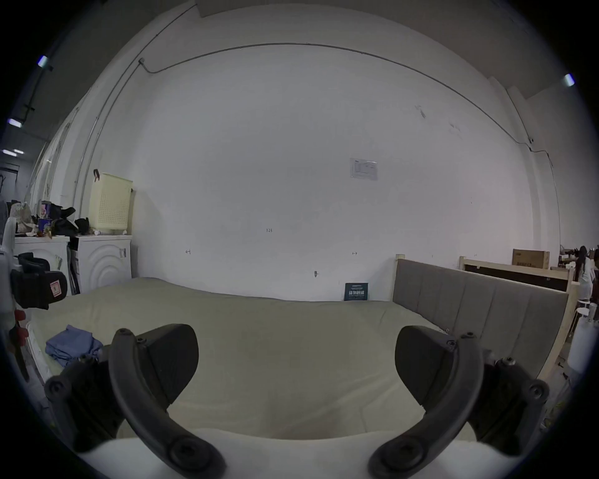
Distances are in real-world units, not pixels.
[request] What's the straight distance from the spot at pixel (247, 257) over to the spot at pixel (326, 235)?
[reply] 57.6 cm
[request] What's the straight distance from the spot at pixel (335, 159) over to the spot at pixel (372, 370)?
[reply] 127.8 cm
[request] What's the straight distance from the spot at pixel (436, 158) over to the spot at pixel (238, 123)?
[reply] 180.4 cm
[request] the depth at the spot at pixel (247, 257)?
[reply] 120.4 cm
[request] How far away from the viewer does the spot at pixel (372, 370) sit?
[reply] 43.7 cm
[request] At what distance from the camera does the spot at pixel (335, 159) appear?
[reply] 121.1 cm
